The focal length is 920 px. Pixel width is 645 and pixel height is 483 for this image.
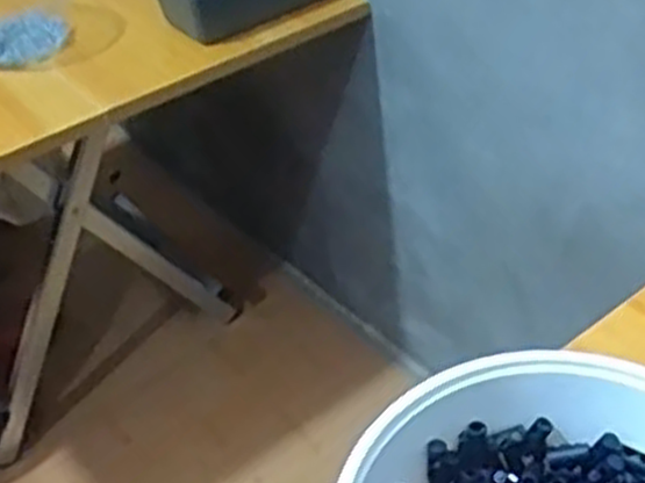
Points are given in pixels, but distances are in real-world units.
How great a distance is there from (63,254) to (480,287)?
18.43 inches

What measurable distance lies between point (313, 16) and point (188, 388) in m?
0.57

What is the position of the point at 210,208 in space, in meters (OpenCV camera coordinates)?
(-0.181, -0.054, 1.498)

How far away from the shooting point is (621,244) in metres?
0.78

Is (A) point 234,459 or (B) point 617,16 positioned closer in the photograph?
(B) point 617,16

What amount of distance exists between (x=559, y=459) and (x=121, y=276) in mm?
1016

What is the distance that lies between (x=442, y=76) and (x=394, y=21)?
0.07 meters

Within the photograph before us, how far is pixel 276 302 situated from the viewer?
4.338 feet

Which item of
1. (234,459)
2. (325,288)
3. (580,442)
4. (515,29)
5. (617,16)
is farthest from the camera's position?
(325,288)

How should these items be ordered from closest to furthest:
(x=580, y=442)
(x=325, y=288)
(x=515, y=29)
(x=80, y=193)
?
(x=580, y=442) → (x=515, y=29) → (x=80, y=193) → (x=325, y=288)

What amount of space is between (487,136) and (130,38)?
36.0 centimetres

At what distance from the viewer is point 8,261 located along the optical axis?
4.565 feet

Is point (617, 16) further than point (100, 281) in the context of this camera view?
No

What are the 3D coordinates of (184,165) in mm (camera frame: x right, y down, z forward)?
(-212, -117, 1420)

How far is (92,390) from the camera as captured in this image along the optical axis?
123.3 centimetres

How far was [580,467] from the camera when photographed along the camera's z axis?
0.39m

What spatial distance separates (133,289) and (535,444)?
39.22 inches

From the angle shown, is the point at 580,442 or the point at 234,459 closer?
the point at 580,442

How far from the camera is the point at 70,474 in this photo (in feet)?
3.75

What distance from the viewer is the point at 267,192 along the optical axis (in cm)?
150.0

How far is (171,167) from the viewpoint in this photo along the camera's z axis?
4.653 ft

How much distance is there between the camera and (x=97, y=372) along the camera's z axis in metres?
1.25

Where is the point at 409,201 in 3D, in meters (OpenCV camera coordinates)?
(0.098, -0.045, 1.033)
